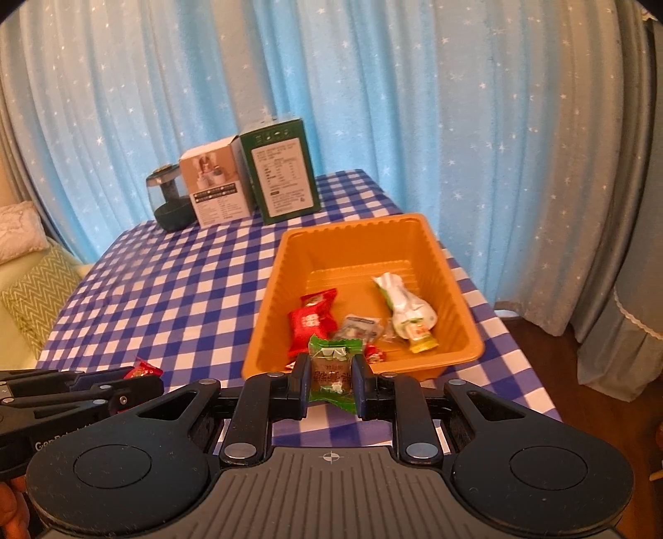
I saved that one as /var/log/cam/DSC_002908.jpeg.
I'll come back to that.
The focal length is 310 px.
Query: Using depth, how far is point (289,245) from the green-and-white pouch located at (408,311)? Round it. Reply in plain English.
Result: The segment joining point (289,245) and the green-and-white pouch located at (408,311) has a length of 20cm.
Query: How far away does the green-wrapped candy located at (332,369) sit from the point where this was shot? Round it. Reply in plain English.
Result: The camera sees the green-wrapped candy located at (332,369) at a depth of 14cm.
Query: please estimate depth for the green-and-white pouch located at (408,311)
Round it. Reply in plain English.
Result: Looking through the camera, the green-and-white pouch located at (408,311) is about 34cm away.
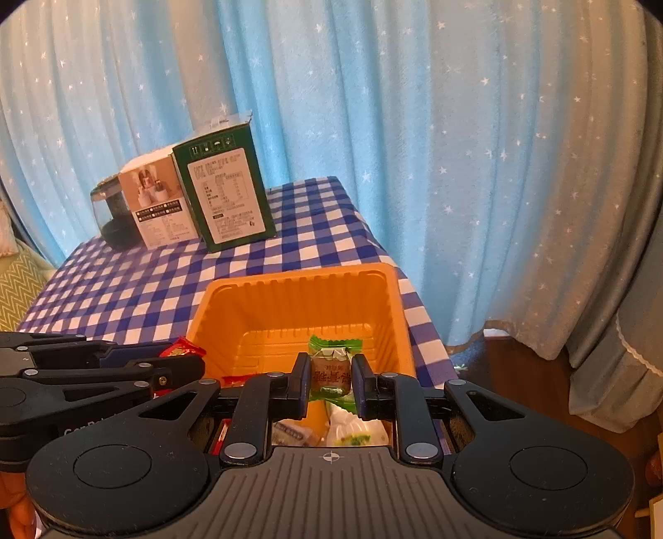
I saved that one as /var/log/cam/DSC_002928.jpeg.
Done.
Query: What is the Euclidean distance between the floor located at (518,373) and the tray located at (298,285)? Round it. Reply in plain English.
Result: Taking depth into account, the floor located at (518,373) and the tray located at (298,285) are 111cm apart.
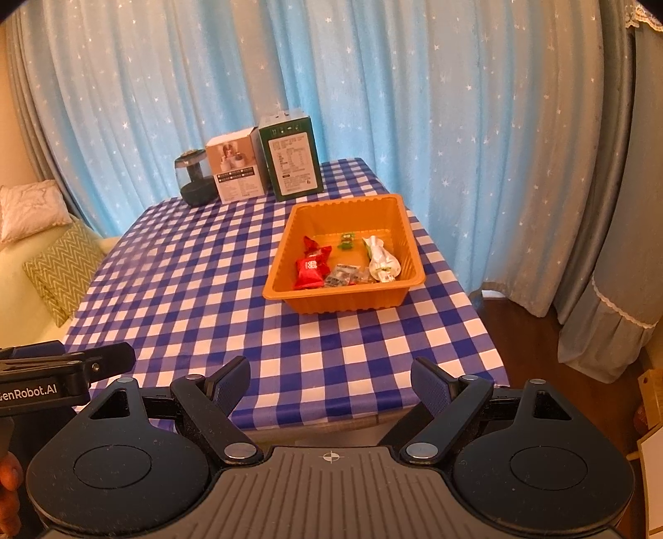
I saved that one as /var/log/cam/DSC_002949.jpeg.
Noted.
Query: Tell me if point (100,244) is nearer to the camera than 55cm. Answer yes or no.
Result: no
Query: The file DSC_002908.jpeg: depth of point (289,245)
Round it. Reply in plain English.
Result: Point (289,245) sits 45cm from the camera.
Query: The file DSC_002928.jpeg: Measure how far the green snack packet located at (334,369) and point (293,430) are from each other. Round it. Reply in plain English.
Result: A string stretched from the green snack packet located at (334,369) to point (293,430) would measure 14cm.
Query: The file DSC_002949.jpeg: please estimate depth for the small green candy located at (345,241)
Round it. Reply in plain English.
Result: The camera depth at the small green candy located at (345,241) is 57cm.
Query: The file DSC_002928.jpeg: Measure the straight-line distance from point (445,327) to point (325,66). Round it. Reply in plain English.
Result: The distance from point (445,327) to point (325,66) is 90cm.
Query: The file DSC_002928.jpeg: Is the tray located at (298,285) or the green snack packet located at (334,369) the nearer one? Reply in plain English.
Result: Of the tray located at (298,285) and the green snack packet located at (334,369), nearest the camera position is the green snack packet.
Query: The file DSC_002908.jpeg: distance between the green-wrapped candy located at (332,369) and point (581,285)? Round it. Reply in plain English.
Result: Point (581,285) lies at a distance from the green-wrapped candy located at (332,369) of about 125cm.
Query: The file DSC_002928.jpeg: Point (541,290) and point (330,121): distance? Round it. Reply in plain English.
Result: Point (541,290) and point (330,121) are 92cm apart.
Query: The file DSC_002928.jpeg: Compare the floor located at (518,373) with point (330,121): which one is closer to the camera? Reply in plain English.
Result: Of the floor located at (518,373) and point (330,121), the one in front from the camera's view is point (330,121).
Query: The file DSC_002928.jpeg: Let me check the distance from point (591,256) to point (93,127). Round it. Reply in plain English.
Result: A string stretched from point (591,256) to point (93,127) would measure 164cm.
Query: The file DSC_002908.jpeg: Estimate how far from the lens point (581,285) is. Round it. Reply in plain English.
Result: In camera coordinates, point (581,285) has a depth of 92cm.
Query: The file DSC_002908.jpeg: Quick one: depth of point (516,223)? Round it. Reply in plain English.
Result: Point (516,223) lies at roughly 95cm from the camera.
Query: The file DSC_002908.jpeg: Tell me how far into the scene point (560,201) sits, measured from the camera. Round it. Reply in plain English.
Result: The camera is separated from point (560,201) by 85cm.
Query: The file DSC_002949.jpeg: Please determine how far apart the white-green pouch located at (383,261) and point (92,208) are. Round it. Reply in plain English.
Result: The estimated distance from point (92,208) to the white-green pouch located at (383,261) is 166cm.
